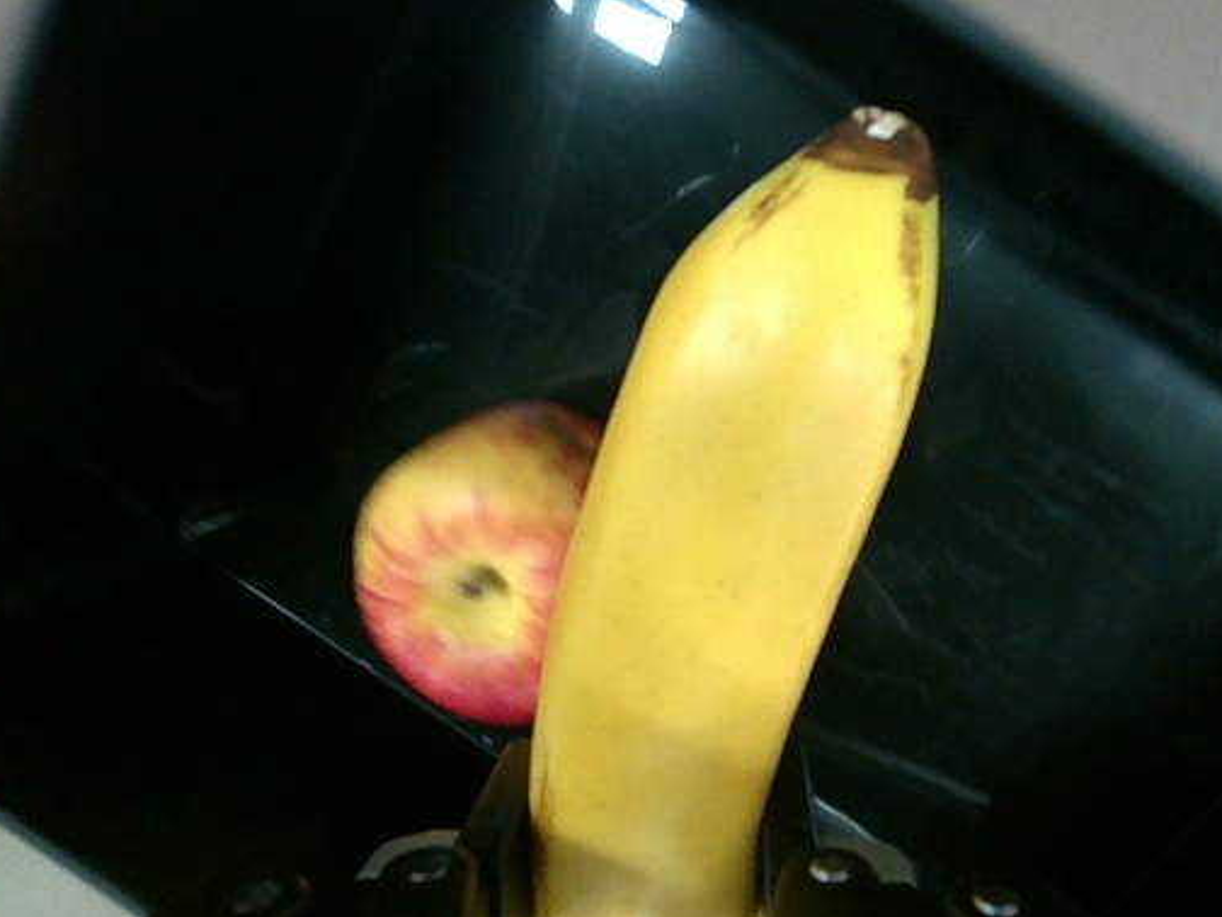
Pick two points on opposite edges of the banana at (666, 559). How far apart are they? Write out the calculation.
Actual size ≈ 3.4 cm
Edge pixels: (576, 534), (835, 608)
Apparent size = √((835 − 576)² + (608 − 534)²) = 269 px
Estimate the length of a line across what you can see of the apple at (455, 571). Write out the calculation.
Actual size ≈ 6.8 cm
Edge pixels: (426, 696), (495, 408)
Apparent size = √((495 − 426)² + (696 − 408)²) = 296 px
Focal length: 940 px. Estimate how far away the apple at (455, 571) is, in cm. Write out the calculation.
Distance from the camera = focal length × actual size / apparent size = 940 × 6.8 / 296 = 21.6 cm
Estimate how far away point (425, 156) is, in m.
0.253
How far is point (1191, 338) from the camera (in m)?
0.231
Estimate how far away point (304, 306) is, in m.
0.268
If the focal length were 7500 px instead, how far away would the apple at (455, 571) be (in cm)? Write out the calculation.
Distance from the camera = focal length × actual size / apparent size = 7500 × 6.8 / 296 = 172.3 cm
